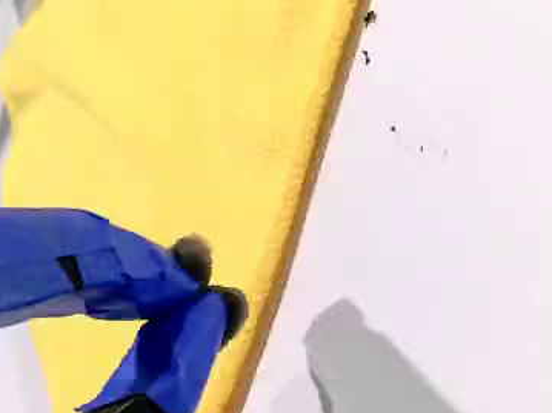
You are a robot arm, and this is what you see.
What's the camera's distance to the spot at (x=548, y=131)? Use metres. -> 0.111 m
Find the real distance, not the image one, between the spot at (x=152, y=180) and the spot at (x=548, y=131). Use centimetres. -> 14.8 cm
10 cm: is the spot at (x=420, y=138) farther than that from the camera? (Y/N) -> Y
